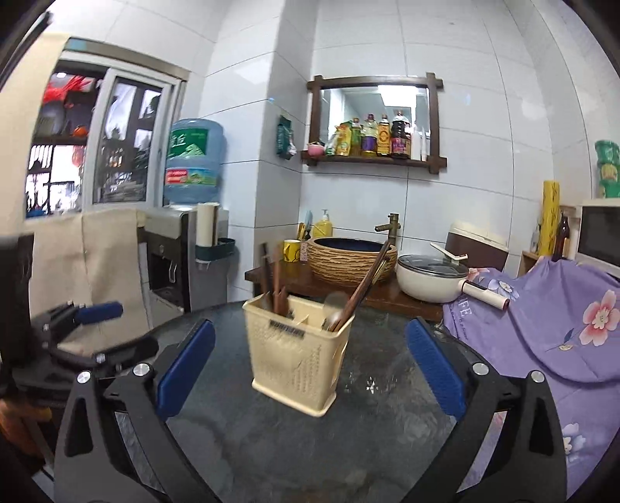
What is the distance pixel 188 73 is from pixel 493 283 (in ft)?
5.769

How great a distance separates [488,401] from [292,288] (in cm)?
87.4

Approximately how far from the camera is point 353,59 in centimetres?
108.9

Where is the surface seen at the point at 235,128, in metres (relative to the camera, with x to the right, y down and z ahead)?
(-0.363, -0.588, 1.008)

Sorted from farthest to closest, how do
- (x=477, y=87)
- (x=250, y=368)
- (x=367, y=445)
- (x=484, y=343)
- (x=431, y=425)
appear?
(x=477, y=87), (x=484, y=343), (x=250, y=368), (x=431, y=425), (x=367, y=445)

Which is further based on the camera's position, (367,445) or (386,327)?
(386,327)

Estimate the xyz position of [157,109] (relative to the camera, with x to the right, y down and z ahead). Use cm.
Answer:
(-81.6, -74.9, 91.3)

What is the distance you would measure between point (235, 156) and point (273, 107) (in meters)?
0.299

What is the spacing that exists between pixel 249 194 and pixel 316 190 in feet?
1.437

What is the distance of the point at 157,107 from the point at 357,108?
1.102 m

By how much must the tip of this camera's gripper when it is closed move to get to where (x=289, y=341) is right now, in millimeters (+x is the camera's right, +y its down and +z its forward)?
(-27, 81, 160)

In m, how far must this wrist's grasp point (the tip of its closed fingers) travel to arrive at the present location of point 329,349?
0.161

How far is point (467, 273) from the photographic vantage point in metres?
0.701

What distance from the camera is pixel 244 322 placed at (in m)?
0.577

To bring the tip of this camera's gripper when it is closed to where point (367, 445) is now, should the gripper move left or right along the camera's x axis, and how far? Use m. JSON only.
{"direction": "right", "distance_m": 0.076}

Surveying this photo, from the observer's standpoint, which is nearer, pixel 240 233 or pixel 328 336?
pixel 328 336

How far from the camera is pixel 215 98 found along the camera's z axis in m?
1.049

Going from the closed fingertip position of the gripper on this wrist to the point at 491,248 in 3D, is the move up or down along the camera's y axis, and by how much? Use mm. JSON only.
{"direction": "up", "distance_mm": 42}

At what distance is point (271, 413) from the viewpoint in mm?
293

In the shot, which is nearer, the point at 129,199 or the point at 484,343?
the point at 484,343

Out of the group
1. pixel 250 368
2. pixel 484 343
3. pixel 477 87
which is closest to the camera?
pixel 250 368

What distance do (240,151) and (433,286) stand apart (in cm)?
97.9

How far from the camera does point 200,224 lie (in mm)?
865

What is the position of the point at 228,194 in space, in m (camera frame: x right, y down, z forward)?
(-0.388, -0.265, 1.069)

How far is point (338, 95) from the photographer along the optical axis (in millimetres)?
1182

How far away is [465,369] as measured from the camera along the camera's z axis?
68 mm

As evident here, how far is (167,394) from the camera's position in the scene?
62mm
